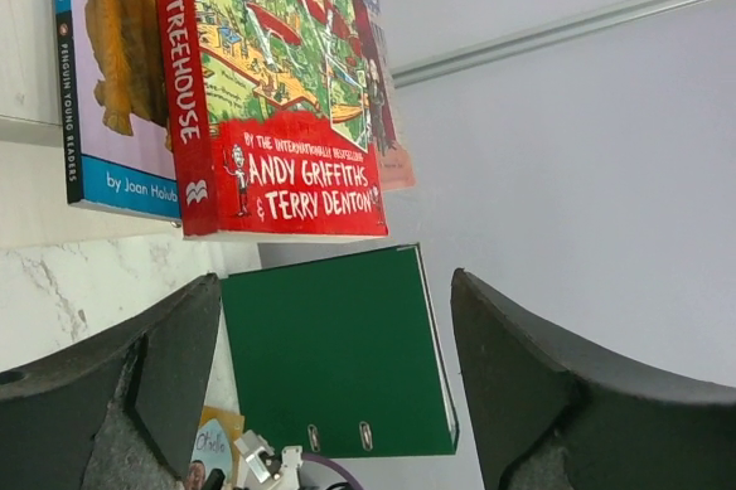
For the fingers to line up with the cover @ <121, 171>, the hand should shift 0.055 m to the left.
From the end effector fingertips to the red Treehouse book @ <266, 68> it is 0.086 m.
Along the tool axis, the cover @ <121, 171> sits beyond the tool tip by 0.011 m.
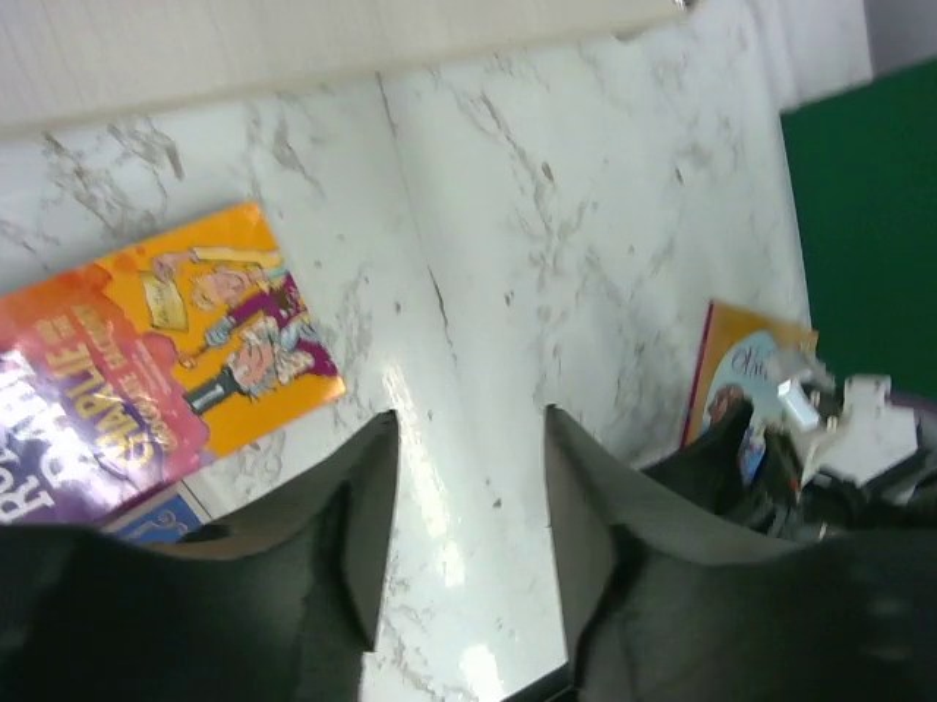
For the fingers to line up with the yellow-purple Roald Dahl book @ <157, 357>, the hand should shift 0.175 m to the left.
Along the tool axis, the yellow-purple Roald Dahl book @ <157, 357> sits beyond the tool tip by 0.119 m.
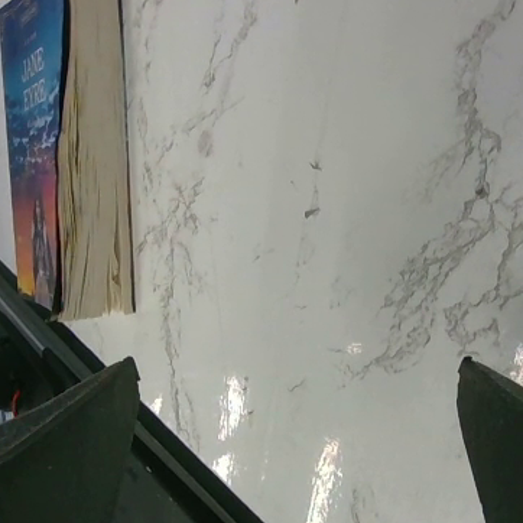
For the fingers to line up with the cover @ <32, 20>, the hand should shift 0.168 m to the left.
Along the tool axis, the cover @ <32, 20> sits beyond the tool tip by 0.285 m.
